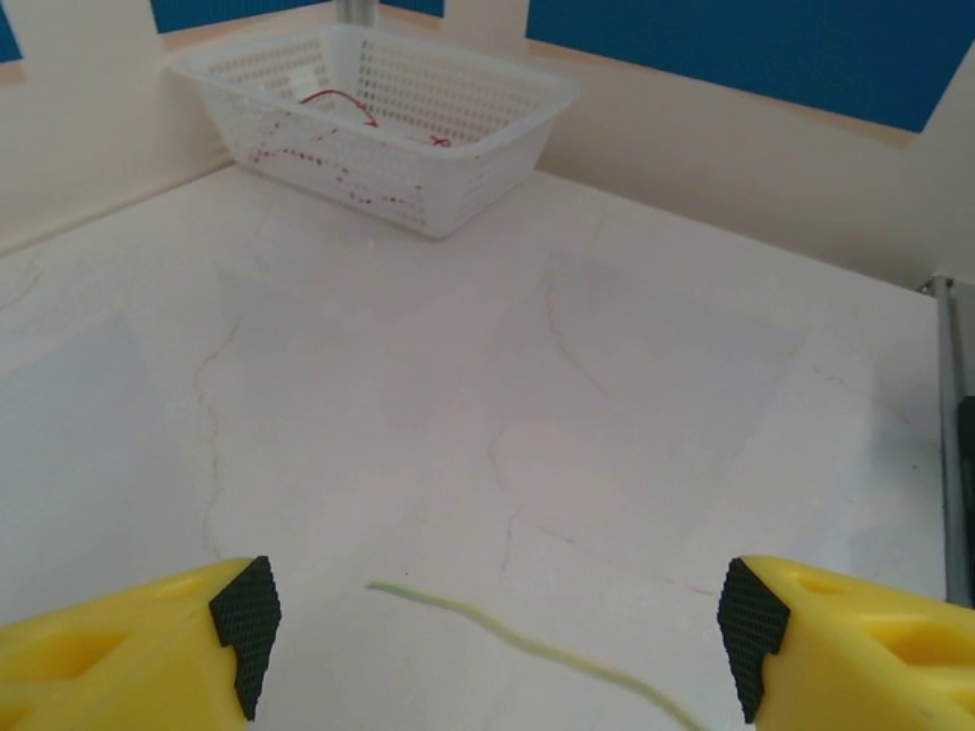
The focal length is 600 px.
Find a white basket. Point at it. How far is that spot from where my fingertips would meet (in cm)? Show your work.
Where the fingertips would meet: at (498, 587), depth ≈ 9.4 cm
White basket: at (431, 95), depth ≈ 71.6 cm
Forward = object depth - fingertip depth = 71.6 - 9.4 = 62.2 cm
Right of the fingertips ≈ -7.0 cm
Down from the fingertips ≈ -35.8 cm
Straight-line distance = sqrt(forward^2 + right^2 + down^2) = sqrt(62.2^2 + (-7.0)^2 + (-35.8)^2) = 72.1 cm
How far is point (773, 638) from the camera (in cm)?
7.8
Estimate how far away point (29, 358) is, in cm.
40.2
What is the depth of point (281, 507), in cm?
33.3
